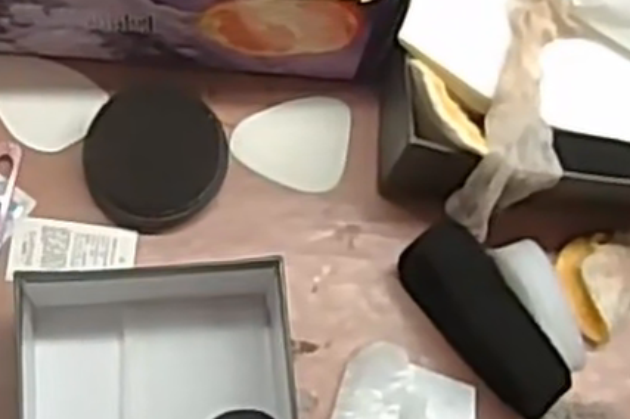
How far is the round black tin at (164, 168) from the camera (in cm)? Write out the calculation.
Edge pixels: (155, 83), (155, 234)
Actual size ~ 9.9 cm
Apparent size = 234 - 83 = 151 px
Focal length ~ 1070 px
Distance from the camera = focal length * actual size / apparent size = 1070 * 9.9 / 151 = 70.2 cm
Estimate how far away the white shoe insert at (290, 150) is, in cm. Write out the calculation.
Edge pixels: (229, 142), (350, 142)
Actual size ~ 8.3 cm
Apparent size = 350 - 229 = 121 px
Distance from the camera = focal length * actual size / apparent size = 1070 * 8.3 / 121 = 73.4 cm
